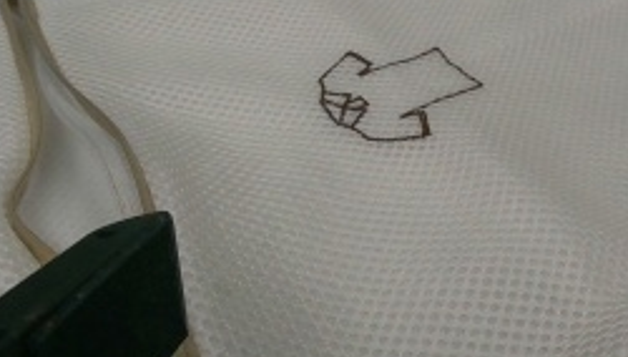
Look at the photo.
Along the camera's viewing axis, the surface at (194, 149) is 0.213m out.
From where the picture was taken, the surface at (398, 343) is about 0.152m away.
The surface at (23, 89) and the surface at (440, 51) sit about 0.175m from each other.
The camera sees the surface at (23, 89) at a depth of 0.240m.
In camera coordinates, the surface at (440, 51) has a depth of 0.248m.
